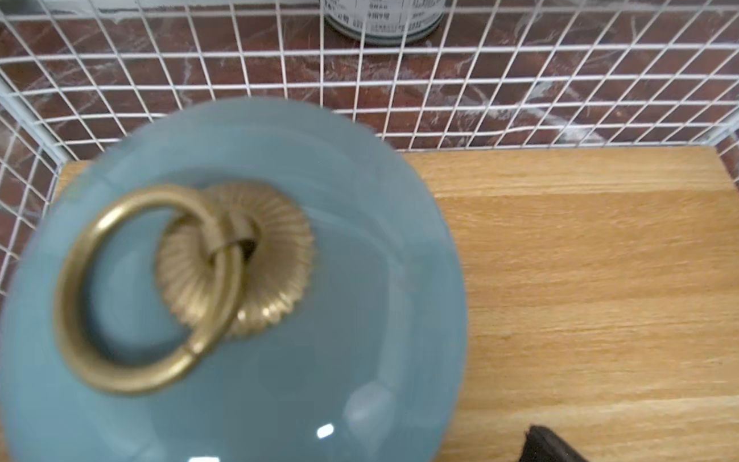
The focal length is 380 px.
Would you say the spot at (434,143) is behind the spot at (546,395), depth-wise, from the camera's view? yes
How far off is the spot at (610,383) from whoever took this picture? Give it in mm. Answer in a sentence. The camera sees the spot at (610,383) at a depth of 142mm.
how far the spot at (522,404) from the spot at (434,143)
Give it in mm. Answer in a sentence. The estimated distance from the spot at (434,143) to the spot at (522,404) is 110mm.
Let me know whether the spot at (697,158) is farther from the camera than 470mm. no
